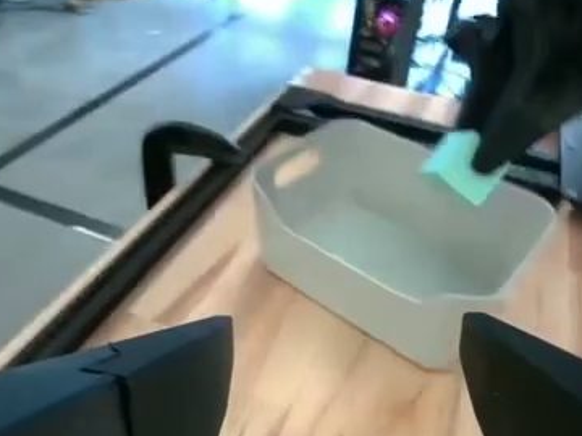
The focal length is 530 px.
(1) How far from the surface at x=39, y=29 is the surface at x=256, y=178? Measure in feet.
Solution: 10.8 feet
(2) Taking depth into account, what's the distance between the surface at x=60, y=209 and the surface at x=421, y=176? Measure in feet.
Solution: ~5.4 feet
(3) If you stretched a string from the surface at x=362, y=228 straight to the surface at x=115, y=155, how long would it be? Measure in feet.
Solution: Close to 6.0 feet.
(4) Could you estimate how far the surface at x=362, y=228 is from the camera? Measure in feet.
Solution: Depth: 1.5 feet.
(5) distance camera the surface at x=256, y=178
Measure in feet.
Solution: 1.3 feet.
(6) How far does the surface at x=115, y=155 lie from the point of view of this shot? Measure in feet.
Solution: Maybe 6.9 feet.
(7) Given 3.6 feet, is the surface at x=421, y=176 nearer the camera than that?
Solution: Yep.
